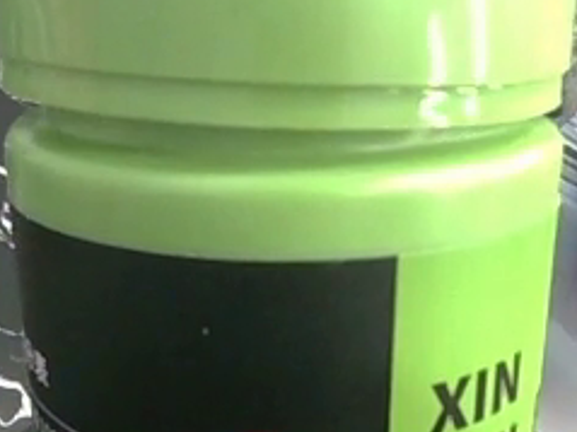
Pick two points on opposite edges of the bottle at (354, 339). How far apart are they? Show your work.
Real size: about 4.5 cm
Opposite edges: (27, 339), (544, 339)
Size in pixels = 544 - 27 = 517 px
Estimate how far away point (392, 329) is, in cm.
7.1
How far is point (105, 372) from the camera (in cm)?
7.5
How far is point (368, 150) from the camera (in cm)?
6.8
